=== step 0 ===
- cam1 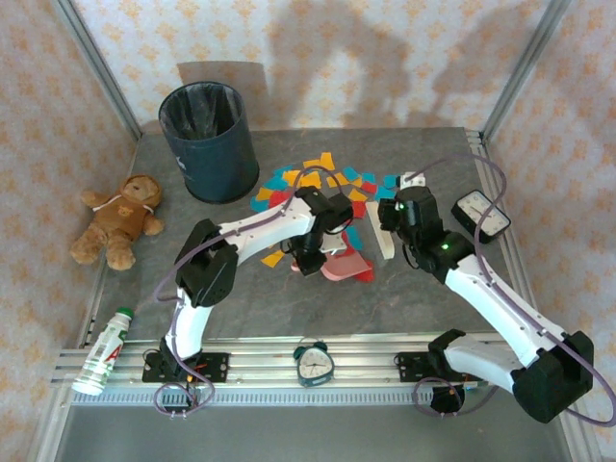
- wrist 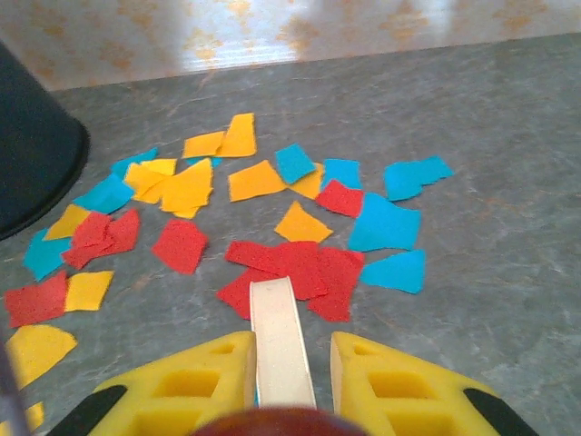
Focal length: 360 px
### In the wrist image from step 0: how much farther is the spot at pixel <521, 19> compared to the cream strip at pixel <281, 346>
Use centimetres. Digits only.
29.6

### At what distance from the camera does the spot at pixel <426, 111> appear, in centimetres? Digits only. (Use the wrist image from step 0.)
42.7

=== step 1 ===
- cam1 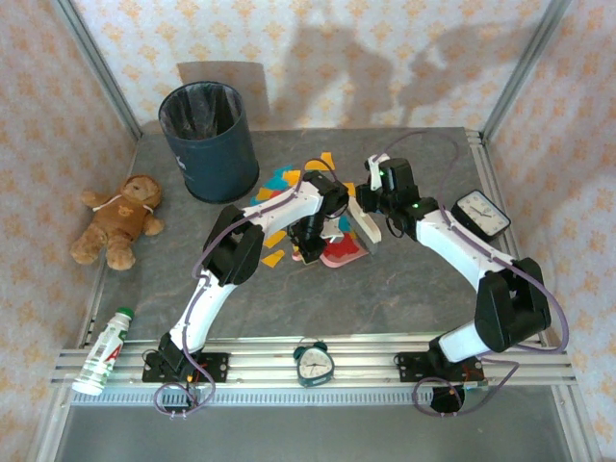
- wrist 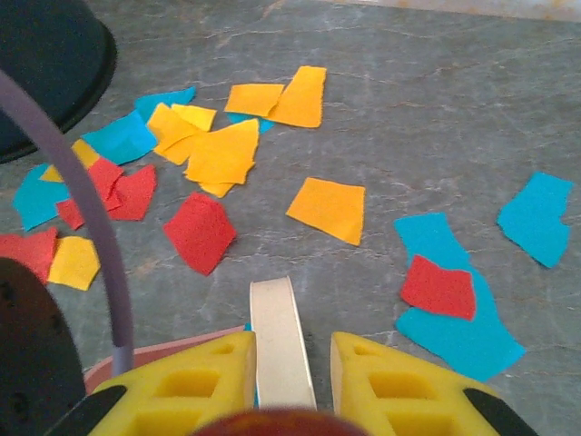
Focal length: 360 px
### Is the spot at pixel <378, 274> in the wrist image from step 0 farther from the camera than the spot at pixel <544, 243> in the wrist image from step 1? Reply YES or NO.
YES.

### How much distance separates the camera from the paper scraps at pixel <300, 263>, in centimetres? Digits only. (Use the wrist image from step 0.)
34.3

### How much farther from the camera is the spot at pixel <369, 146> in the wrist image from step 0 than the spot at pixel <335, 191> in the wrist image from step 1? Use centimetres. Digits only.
11.7

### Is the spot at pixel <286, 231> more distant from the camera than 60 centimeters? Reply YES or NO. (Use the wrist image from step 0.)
NO.

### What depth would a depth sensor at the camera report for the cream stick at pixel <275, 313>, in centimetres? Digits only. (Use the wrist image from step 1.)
16.6

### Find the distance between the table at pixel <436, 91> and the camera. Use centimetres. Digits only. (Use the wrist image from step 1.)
32.8

